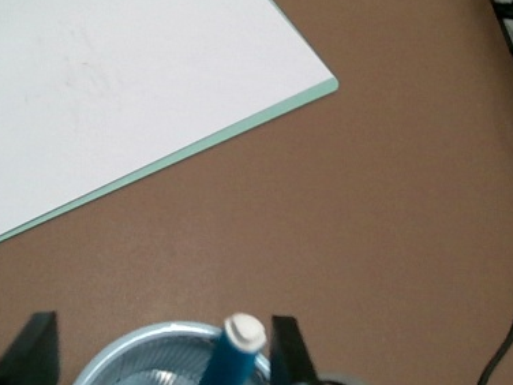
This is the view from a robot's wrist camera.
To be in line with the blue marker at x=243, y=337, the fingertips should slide 0.9 inches to the right.
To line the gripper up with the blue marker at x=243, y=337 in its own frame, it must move 0.2 inches up.
